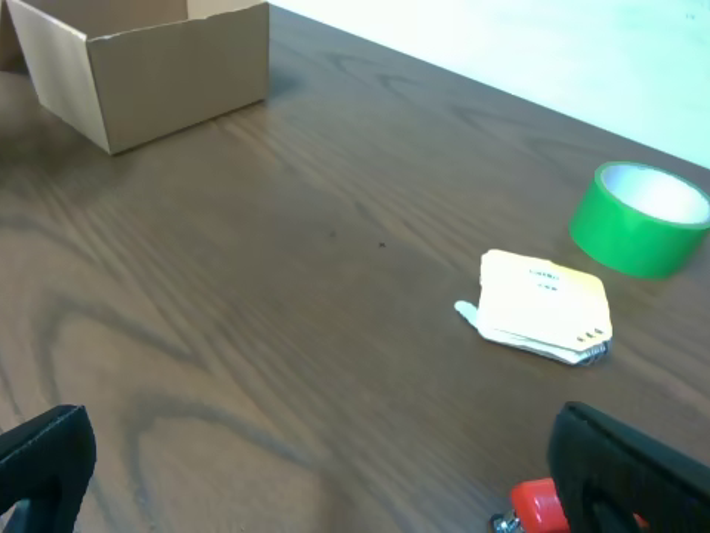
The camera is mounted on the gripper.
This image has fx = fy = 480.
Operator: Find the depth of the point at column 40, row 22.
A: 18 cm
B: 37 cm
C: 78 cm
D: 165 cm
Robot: B: 37 cm
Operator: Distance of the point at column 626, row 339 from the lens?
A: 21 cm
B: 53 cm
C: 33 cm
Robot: C: 33 cm
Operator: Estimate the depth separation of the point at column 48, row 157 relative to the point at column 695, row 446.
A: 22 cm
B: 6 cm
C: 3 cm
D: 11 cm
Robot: D: 11 cm
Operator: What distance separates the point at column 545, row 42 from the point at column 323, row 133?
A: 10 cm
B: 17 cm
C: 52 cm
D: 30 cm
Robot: D: 30 cm
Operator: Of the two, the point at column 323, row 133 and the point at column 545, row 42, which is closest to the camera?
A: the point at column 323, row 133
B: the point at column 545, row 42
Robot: A: the point at column 323, row 133
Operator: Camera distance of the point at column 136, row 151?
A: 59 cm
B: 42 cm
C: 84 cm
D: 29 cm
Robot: B: 42 cm
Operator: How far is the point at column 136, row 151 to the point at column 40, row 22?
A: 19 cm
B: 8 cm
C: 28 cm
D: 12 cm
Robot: D: 12 cm
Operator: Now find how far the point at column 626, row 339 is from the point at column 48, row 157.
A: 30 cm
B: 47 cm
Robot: B: 47 cm
